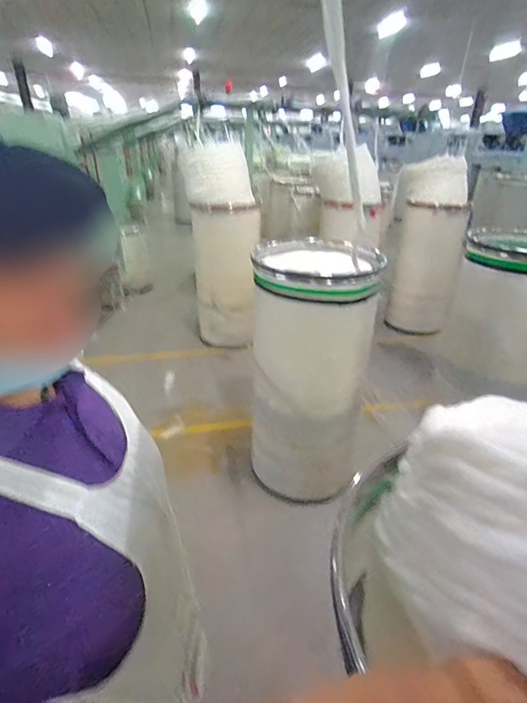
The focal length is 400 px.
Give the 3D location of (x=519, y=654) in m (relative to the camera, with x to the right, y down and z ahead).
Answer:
(0.198, 0.235, 0.310)

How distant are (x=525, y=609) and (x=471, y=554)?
47 mm

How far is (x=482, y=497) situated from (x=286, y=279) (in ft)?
3.813

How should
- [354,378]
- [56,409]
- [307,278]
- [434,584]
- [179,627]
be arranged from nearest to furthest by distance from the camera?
[434,584] → [56,409] → [179,627] → [307,278] → [354,378]

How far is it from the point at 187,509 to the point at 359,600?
4.773ft

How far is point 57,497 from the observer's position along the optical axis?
1.274 feet

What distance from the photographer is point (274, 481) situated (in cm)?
187.3

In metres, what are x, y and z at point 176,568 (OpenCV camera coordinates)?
(-0.119, 0.295, 0.544)

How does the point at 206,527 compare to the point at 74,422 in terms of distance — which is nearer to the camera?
the point at 74,422

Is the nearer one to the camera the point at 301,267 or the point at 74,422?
the point at 74,422

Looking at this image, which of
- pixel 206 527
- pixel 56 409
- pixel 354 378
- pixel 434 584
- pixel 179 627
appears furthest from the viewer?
pixel 206 527

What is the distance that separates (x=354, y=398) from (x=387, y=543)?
1.192 metres

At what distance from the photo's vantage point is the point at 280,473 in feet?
6.046

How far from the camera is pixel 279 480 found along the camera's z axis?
1861 mm

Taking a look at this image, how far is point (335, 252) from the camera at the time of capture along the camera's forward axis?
1.670m

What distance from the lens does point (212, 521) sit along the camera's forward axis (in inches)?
72.48

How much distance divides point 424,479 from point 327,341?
1.105 metres

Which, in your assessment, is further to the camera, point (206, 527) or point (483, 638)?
point (206, 527)

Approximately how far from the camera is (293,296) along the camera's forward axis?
144.6 centimetres

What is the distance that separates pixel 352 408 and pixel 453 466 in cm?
128.5

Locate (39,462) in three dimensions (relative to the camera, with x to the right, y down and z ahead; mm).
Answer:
(-225, 111, 401)

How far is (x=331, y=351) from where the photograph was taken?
1.523 m

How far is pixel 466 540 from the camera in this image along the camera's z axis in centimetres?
33.9
